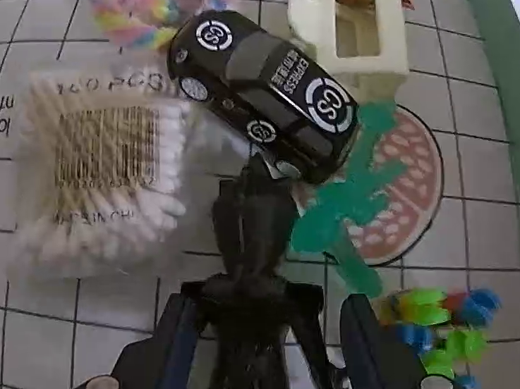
If the robot picked up the black toy car, it would carry it to the green toy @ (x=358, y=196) by moving it to the right in the frame.
Sliding the green toy over to the black toy car would move it in the image in this vertical direction: up.
